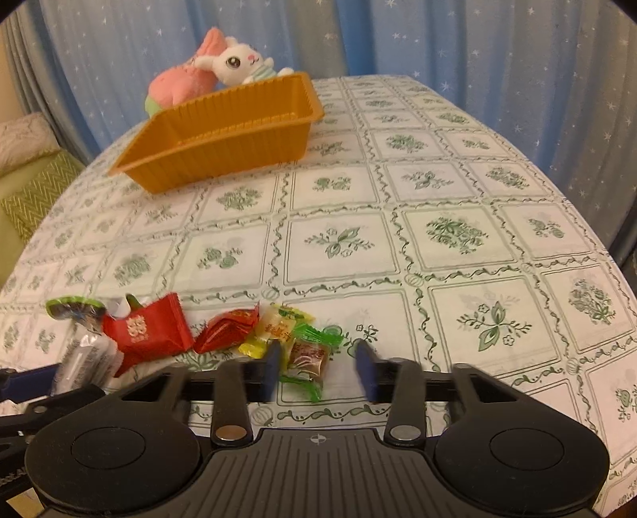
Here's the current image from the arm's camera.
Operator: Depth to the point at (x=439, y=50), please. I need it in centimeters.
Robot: 59.1cm
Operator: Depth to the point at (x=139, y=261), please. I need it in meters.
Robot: 0.258m
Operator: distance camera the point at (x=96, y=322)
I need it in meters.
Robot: 0.193m
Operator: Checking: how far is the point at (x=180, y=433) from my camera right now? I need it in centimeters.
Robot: 5.3cm
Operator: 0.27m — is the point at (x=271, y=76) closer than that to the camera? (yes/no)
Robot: no
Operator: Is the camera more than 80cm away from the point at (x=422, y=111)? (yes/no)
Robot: no
